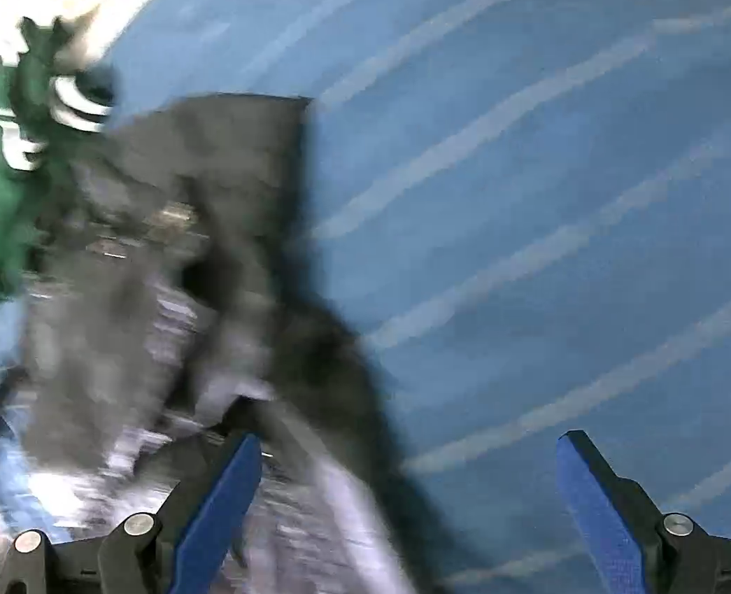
Q: Give me the range from the camera to pixel (x=692, y=308). [centimeters] Return JSON.
A: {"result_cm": 14.9}
Q: How far is it from pixel (x=355, y=561) over to pixel (x=692, y=308)? [centimeters] Return JSON.
A: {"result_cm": 21.4}
Q: Is the gap between the camera and pixel (x=686, y=184) smaller than 9.8 cm? Return JSON.
A: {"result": false}
Q: Which is closer to the camera if you compare pixel (x=158, y=82) and pixel (x=703, y=28)? Return JSON.
A: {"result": "pixel (x=703, y=28)"}
Q: Next, the distance between pixel (x=703, y=28) and pixel (x=161, y=78). [centimeters] Return JSON.
A: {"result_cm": 38.8}
